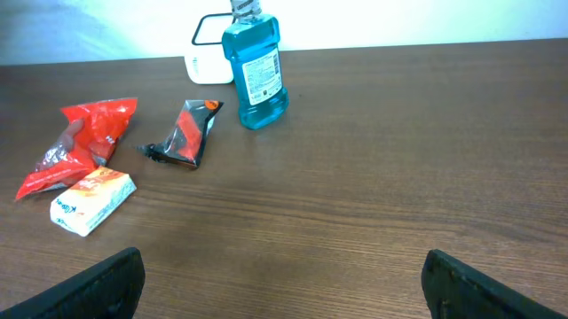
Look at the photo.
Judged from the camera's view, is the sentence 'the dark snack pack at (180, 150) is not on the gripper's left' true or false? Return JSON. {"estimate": "false"}
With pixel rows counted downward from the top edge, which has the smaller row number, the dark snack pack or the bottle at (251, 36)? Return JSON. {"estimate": "the bottle"}
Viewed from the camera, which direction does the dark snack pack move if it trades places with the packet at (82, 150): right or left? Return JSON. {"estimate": "left"}
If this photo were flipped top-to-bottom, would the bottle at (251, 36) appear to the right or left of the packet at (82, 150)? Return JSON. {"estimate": "right"}
